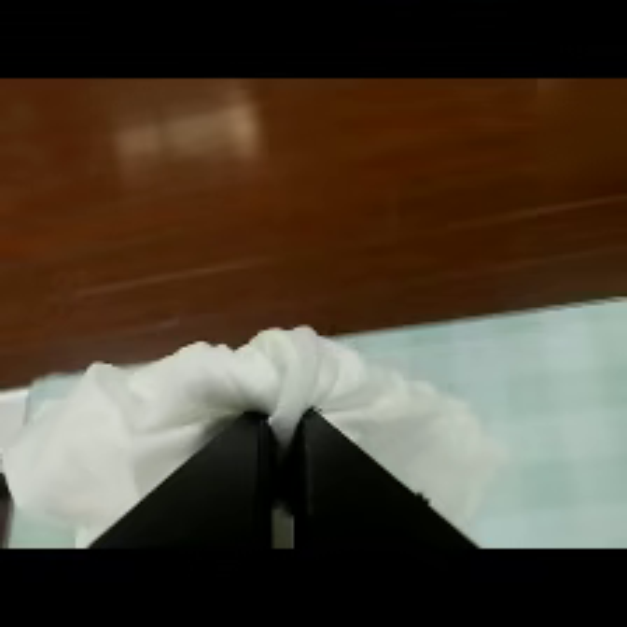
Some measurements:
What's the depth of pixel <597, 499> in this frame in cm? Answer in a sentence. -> The depth is 50 centimeters.
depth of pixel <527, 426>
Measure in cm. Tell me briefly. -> About 54 centimeters.
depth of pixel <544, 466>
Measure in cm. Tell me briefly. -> Depth: 53 centimeters.
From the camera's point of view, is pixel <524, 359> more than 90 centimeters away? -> No
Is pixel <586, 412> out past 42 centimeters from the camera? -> Yes
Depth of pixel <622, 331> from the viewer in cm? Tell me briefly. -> 55 centimeters or so.
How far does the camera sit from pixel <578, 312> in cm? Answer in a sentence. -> The depth is 56 centimeters.
